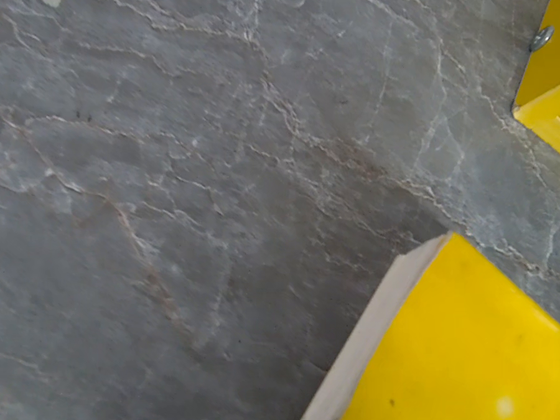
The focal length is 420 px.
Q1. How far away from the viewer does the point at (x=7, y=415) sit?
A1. Roughly 10.7 centimetres from the viewpoint.

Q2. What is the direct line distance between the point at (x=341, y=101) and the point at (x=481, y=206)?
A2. Somewhere around 7.0 centimetres.

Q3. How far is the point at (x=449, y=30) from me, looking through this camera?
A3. I'd say 18.7 centimetres.

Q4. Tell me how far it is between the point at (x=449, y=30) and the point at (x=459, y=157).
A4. Straight line: 5.1 centimetres.

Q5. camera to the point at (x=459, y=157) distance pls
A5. The depth is 17.5 centimetres.

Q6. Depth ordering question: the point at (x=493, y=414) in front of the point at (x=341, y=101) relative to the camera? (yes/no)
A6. yes

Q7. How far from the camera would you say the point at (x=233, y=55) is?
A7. That's 15.3 centimetres.

